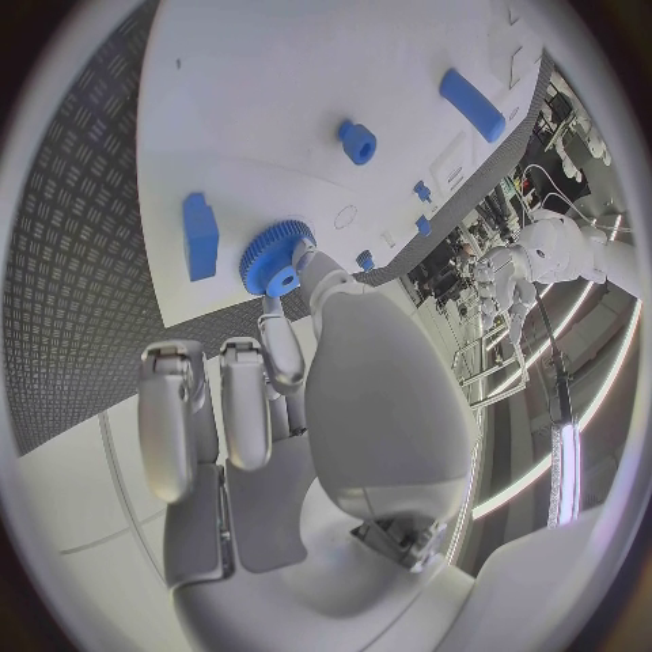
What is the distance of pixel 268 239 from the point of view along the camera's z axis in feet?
0.366

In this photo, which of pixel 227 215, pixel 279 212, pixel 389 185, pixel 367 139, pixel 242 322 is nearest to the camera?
pixel 367 139

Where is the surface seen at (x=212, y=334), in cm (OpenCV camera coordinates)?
(-11.8, 0.8, 18.3)

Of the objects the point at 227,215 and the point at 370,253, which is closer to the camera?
the point at 227,215

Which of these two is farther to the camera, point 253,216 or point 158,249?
point 253,216

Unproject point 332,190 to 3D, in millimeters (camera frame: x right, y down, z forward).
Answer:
(9, -77, 116)

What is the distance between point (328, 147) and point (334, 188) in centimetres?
3.4

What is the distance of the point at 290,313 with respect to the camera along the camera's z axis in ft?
0.921

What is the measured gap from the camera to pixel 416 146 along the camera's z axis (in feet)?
0.361

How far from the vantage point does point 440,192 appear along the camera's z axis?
0.196 metres

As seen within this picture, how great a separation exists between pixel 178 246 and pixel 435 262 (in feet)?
6.681

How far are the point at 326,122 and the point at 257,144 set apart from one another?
0.035 m

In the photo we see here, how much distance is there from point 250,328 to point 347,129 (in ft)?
0.684

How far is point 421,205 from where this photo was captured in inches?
8.56

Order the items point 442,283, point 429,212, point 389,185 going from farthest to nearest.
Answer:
point 442,283
point 429,212
point 389,185

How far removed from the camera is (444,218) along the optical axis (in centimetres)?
35.0

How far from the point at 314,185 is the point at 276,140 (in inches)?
1.65

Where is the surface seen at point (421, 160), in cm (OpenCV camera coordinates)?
(9.8, -12.6, 13.2)

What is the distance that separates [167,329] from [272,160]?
0.464ft

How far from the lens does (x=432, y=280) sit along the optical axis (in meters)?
1.650

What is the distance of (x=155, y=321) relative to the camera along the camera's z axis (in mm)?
112

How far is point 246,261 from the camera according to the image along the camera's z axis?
11.8 cm
